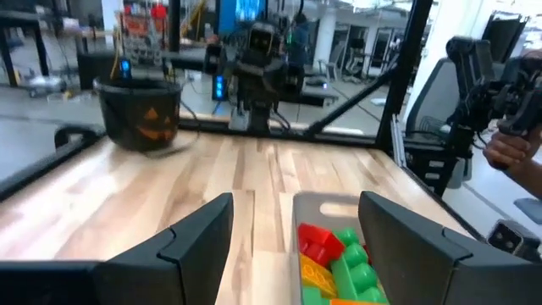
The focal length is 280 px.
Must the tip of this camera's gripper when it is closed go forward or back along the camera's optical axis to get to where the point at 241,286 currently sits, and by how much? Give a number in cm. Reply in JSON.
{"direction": "forward", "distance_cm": 19.8}

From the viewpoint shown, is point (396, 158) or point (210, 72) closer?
point (210, 72)

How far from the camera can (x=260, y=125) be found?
0.757m

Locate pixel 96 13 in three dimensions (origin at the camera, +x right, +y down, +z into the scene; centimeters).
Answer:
(-271.7, -215.8, 415.7)

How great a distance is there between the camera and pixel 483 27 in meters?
3.740

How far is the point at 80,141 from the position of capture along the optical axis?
1.861 feet

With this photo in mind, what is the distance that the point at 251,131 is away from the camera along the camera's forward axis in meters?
0.755

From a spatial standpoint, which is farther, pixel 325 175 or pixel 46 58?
pixel 46 58

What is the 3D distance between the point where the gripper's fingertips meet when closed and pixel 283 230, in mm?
313

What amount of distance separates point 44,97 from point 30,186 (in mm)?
3948

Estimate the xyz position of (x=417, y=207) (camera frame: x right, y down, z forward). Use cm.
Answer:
(26.9, 9.9, 50.8)

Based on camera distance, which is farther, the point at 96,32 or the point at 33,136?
the point at 96,32

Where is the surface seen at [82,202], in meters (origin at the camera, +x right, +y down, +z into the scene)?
(-0.286, 0.072, 0.408)

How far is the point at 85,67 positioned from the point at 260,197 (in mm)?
3991

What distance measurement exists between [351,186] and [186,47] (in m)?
1.055

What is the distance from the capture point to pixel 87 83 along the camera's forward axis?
354.3 cm

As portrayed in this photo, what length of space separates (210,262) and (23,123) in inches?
139.87

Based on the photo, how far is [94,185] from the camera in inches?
17.95

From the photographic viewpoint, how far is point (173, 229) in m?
0.074

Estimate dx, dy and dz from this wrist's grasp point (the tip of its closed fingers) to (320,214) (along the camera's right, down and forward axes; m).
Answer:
(0.052, 0.060, 0.255)

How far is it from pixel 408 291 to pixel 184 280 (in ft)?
0.191

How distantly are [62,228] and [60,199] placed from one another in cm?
7.6

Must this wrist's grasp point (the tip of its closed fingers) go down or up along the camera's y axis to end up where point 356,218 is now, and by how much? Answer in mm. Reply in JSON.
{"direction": "down", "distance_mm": 66}

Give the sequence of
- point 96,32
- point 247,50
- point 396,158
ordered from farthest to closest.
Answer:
1. point 96,32
2. point 396,158
3. point 247,50

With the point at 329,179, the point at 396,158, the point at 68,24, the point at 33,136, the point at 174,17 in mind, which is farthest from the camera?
the point at 68,24

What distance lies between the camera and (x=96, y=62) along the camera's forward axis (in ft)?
11.566

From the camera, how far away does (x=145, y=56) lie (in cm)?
469.9
